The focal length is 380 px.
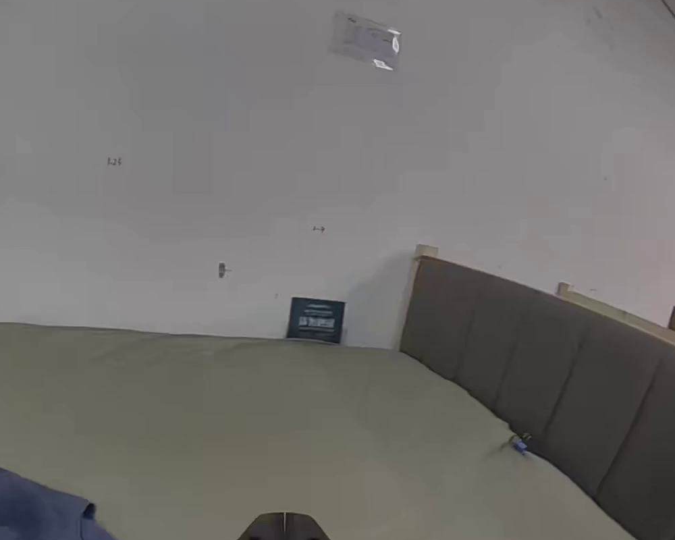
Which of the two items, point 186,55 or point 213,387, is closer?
point 213,387

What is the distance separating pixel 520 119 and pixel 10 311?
1.885m

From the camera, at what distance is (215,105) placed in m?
0.998

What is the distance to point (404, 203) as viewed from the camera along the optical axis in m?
1.251

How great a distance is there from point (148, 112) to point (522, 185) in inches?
52.45

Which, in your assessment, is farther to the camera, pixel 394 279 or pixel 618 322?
pixel 394 279

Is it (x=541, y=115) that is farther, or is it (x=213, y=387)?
(x=541, y=115)

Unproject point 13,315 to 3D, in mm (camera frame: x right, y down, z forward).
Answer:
(-939, 86, 847)

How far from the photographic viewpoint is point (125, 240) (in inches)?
37.71

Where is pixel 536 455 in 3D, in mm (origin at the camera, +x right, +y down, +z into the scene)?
(384, 323, 599)

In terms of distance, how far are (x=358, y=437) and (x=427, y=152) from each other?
0.976m

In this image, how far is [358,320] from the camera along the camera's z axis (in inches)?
49.41

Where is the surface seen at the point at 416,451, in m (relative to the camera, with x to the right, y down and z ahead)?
(0.139, 0.296, 0.585)

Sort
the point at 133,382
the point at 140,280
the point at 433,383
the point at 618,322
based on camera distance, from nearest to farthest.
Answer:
1. the point at 618,322
2. the point at 133,382
3. the point at 433,383
4. the point at 140,280

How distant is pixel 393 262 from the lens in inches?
49.99

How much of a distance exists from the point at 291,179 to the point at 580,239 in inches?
54.18

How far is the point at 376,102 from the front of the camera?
1163 millimetres

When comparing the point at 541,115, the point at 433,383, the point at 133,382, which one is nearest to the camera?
the point at 133,382

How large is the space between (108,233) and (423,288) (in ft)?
3.029

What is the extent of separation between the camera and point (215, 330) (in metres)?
1.089

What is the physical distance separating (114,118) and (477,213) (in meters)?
1.215

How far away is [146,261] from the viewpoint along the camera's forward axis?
989 mm

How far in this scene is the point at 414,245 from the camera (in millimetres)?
1288
